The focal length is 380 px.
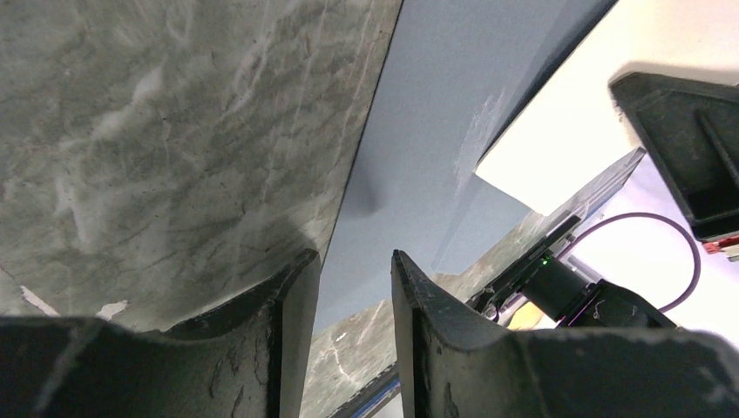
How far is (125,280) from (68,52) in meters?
0.060

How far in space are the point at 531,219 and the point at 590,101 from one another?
180mm

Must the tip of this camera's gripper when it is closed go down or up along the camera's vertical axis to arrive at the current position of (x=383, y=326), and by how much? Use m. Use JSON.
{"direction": "down", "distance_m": 0.065}

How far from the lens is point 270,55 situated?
0.088 m

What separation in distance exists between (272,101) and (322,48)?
19 mm

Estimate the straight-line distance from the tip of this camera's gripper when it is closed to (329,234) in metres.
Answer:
0.013

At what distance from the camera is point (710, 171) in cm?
18.1

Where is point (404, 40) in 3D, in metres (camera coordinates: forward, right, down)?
(0.112, 0.011, -0.051)

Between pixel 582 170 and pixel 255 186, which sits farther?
pixel 582 170

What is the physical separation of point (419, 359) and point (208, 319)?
0.045 m

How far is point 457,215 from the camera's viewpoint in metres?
0.225

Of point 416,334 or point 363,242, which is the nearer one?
point 416,334

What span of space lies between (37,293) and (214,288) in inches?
1.86

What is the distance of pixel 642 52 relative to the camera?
170 mm

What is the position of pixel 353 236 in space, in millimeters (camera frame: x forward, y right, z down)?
(162, -7, 11)

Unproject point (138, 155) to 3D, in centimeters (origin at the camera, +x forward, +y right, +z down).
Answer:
(8.2, -5.1, -1.2)

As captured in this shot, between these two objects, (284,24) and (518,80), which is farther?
(518,80)

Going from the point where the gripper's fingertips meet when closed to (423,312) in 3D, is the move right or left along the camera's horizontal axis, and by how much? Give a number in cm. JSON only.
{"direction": "right", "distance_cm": 1.8}

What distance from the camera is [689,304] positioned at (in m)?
0.622

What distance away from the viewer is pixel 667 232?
609mm

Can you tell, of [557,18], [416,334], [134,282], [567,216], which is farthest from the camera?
[567,216]

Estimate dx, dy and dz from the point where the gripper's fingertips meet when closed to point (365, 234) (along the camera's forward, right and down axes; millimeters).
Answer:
(18, 5, -7)

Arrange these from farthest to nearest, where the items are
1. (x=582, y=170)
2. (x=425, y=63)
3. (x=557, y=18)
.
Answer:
1. (x=582, y=170)
2. (x=557, y=18)
3. (x=425, y=63)

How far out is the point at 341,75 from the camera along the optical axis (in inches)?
4.15

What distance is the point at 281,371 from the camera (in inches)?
3.61

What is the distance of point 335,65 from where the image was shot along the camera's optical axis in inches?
4.02
